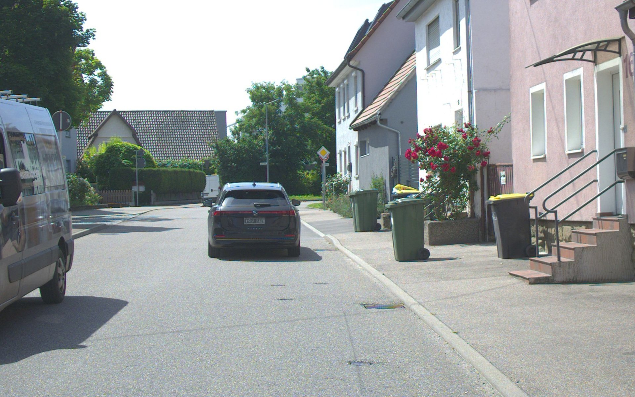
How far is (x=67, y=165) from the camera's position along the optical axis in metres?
14.4

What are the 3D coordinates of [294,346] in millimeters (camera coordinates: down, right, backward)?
(1387, -194, -10428)

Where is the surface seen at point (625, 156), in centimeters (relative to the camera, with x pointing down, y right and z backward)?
(-52, 424, -1549)

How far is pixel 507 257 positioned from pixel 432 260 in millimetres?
1296

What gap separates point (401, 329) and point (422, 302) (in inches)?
80.0

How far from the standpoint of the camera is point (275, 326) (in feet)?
38.7

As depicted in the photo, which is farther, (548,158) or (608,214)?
(548,158)

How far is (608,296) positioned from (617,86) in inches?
138

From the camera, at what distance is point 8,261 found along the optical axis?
10683 mm

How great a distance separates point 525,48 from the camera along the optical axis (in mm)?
19913

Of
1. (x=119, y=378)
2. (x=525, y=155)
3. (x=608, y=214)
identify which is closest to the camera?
(x=119, y=378)

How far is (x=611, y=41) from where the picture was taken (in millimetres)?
14630

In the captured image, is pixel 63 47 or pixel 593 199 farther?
pixel 63 47

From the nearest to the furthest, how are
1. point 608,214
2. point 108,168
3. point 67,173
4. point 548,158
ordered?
point 67,173 → point 608,214 → point 548,158 → point 108,168

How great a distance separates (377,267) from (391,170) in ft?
60.7

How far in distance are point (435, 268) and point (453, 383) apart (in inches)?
365

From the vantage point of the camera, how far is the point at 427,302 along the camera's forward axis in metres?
13.7

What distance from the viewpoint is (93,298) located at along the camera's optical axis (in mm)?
14643

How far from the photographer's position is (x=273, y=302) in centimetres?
1395

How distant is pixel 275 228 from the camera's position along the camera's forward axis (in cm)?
2087

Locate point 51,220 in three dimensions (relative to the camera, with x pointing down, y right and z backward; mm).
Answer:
(294, -2994, -12835)

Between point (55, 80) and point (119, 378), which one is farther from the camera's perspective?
point (55, 80)

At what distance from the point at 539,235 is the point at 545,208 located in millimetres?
745
